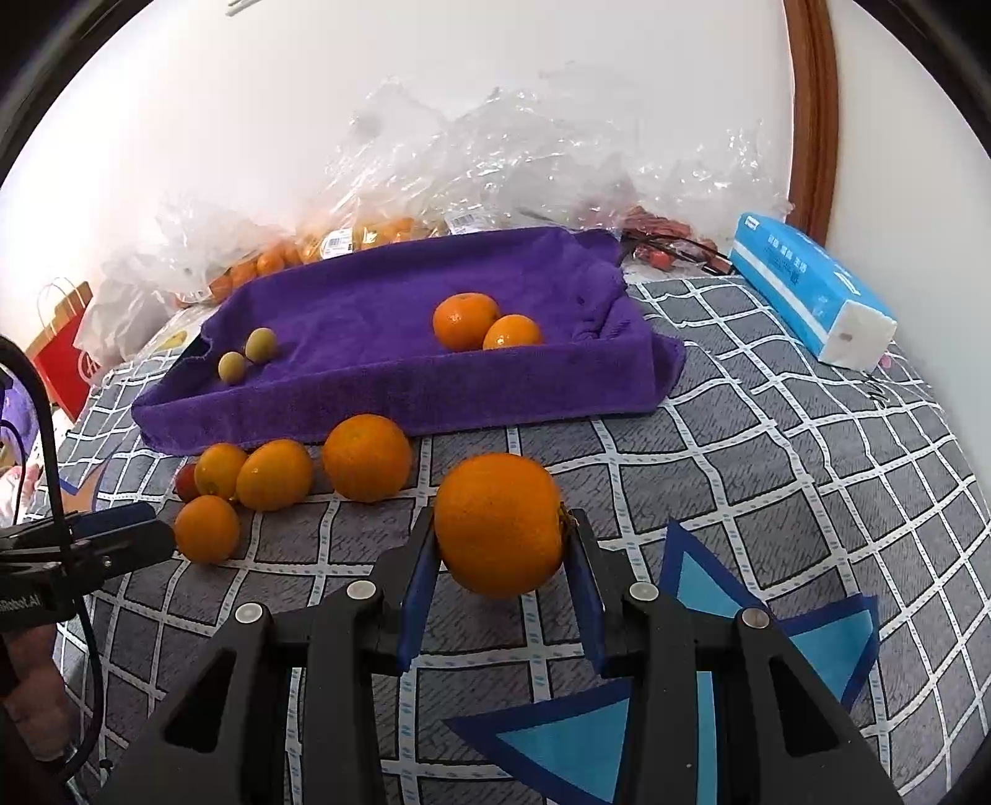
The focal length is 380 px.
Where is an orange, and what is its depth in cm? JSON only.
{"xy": [497, 509], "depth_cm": 9.5}
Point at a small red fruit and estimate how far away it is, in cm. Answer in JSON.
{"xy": [187, 490], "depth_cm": 15.2}
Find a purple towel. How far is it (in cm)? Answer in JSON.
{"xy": [359, 347], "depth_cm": 24.6}
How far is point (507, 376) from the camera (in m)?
0.174
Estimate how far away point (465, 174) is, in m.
0.343
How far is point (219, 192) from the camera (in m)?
0.396
